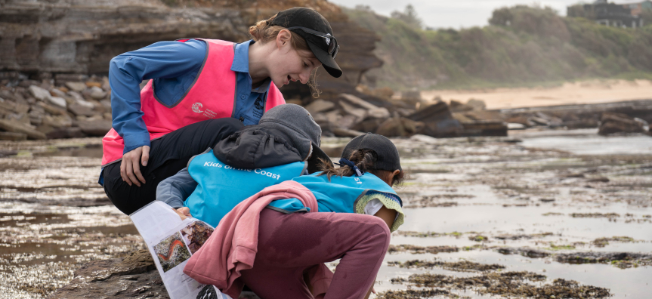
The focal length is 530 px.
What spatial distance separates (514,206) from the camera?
20.3 ft

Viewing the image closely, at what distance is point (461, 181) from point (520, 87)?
142 ft

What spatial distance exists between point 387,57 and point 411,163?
4052cm

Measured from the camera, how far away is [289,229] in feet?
6.17

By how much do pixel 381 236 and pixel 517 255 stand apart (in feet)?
7.72

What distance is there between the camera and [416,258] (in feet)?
12.3

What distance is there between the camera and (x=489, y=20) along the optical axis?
222 feet

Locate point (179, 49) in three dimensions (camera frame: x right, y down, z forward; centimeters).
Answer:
(-69, -47, 249)

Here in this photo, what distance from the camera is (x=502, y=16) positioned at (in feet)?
216

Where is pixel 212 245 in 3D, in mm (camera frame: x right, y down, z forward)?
(-400, 338, 1867)

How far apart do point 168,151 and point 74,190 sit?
14.4ft

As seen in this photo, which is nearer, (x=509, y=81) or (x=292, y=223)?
(x=292, y=223)

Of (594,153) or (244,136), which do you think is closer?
(244,136)

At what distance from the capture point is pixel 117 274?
106 inches

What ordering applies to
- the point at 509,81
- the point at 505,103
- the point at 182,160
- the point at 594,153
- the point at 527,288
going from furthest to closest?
the point at 509,81
the point at 505,103
the point at 594,153
the point at 527,288
the point at 182,160

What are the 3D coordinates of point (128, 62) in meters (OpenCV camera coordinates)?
(-0.90, -0.40, 2.41)

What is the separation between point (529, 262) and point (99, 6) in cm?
1765

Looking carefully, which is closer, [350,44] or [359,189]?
[359,189]

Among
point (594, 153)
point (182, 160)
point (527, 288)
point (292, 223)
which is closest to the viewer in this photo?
point (292, 223)

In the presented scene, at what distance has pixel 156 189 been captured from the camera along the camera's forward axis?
2479 millimetres

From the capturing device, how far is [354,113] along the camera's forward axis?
20172 millimetres

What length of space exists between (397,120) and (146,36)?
9163mm

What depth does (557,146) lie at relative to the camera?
1593 centimetres
